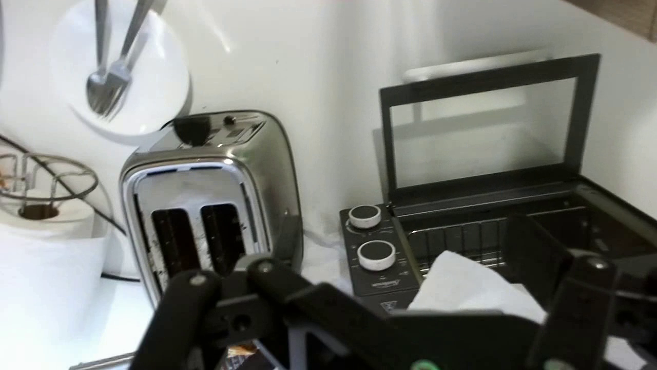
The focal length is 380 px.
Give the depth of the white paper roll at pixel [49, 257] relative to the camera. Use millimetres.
475
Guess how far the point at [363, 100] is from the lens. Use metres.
0.517
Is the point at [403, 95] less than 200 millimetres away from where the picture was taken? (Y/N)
N
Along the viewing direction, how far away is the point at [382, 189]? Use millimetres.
559
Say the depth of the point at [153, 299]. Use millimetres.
401
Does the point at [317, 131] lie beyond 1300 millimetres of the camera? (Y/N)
N
